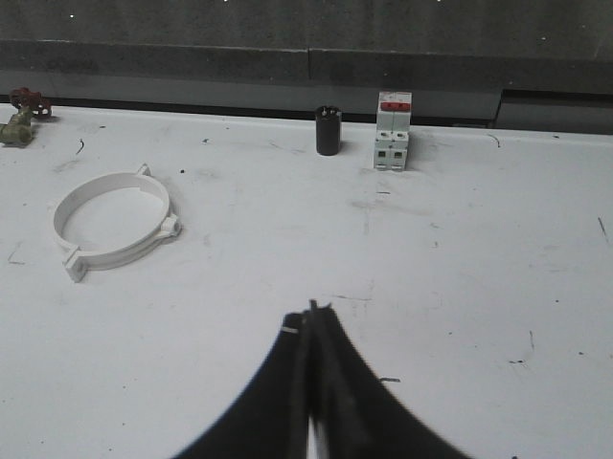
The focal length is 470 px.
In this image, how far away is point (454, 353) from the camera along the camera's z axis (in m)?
0.367

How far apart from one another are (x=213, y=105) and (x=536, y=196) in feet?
1.349

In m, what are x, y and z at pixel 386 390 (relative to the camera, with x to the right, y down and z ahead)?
(0.013, 0.028, 0.077)

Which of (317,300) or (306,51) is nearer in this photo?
(317,300)

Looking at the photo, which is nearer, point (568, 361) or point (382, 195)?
point (568, 361)

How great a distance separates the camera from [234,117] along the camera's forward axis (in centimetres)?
62.9

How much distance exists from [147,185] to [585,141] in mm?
506

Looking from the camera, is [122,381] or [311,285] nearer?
[122,381]

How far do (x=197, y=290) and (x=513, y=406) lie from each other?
26.7 centimetres

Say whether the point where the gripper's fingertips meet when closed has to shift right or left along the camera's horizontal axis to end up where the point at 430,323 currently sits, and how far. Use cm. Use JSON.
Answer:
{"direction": "right", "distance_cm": 10.1}

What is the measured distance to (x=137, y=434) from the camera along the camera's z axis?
33.2 centimetres

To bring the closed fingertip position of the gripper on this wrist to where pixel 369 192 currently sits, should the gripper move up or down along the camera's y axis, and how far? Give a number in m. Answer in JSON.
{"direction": "up", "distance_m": 0.060}

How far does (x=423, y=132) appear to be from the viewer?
58.4 centimetres

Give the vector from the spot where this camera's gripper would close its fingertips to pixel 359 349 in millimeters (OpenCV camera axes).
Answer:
(41, 72, 256)

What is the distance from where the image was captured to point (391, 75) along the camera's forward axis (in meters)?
0.548

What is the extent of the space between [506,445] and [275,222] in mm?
275

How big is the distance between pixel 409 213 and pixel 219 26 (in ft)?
1.135

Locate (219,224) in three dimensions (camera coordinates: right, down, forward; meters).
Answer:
(-0.086, 0.006, 0.484)

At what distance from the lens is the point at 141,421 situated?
339 millimetres

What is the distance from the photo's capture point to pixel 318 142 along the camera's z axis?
55.2 cm

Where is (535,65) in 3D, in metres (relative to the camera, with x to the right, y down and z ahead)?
(0.249, -0.164, 0.509)

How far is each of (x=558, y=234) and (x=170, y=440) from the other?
0.382 metres

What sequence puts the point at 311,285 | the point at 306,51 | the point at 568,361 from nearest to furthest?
the point at 568,361
the point at 311,285
the point at 306,51

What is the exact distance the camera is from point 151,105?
652 mm

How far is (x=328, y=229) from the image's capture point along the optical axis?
1.549ft

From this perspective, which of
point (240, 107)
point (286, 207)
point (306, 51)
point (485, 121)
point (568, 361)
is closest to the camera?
point (568, 361)

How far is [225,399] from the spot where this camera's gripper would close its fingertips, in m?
0.260
